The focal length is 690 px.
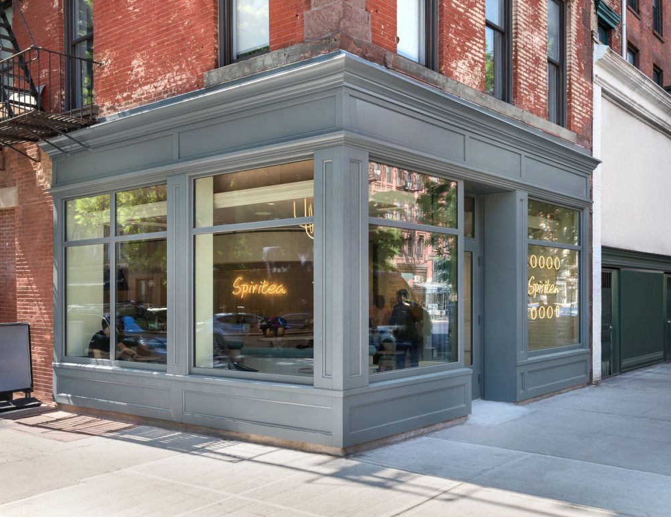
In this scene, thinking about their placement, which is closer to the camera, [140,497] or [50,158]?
[140,497]

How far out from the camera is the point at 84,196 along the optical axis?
10268mm

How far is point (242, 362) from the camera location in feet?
27.2

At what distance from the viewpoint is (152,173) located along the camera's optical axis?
9133 mm

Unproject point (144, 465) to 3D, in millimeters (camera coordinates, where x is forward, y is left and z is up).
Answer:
(7103, 1963, -2119)

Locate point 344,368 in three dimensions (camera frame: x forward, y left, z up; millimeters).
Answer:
(7263, -99, -1151)

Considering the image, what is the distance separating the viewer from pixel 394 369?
26.5 ft

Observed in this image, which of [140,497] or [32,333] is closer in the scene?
[140,497]

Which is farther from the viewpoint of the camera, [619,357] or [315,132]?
[619,357]

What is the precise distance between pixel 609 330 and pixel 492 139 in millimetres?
5928

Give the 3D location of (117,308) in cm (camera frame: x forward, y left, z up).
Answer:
(980, 308, -71)

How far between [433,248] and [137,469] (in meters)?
4.37

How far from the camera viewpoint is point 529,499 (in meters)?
5.86

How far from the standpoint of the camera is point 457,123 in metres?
9.07

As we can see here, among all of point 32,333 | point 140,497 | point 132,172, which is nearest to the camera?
point 140,497

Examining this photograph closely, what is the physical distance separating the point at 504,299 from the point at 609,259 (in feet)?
14.1

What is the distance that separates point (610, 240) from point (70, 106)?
34.0ft

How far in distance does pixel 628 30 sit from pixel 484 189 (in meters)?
9.14

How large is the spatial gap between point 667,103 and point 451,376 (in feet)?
35.7

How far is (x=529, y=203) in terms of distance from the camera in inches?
433

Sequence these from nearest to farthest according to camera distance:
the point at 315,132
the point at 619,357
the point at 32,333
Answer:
1. the point at 315,132
2. the point at 32,333
3. the point at 619,357

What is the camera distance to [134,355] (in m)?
9.55

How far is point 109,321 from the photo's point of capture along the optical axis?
9890 millimetres
